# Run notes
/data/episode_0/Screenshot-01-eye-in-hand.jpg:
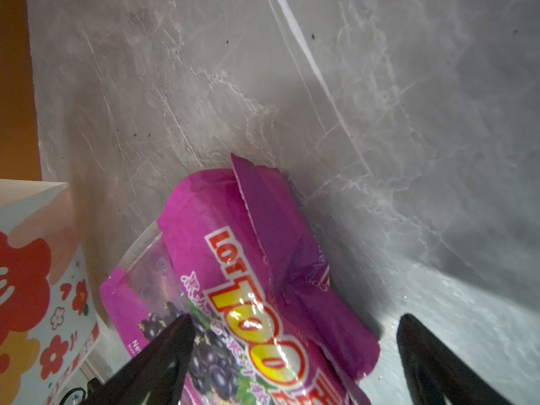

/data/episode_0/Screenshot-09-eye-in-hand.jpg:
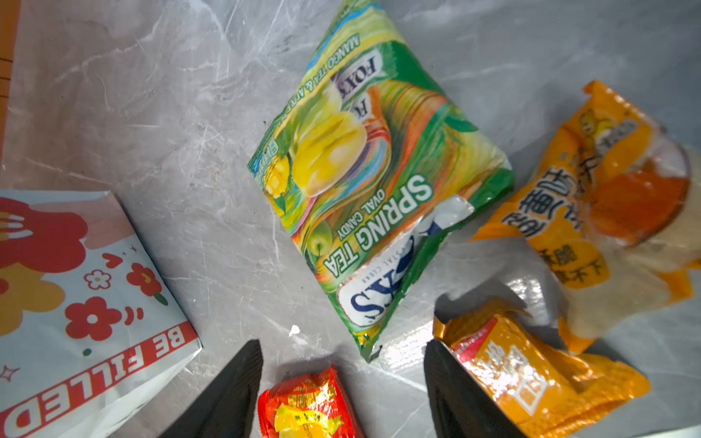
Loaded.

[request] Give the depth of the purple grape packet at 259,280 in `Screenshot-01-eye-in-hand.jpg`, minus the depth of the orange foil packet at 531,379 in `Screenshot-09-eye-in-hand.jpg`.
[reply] -23 mm.
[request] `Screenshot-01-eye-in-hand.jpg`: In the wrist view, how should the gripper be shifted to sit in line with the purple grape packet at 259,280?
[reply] Left: 12 mm; up: 23 mm.
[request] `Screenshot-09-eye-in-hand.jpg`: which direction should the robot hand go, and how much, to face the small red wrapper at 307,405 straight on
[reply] Left: 23 mm; down: 103 mm.
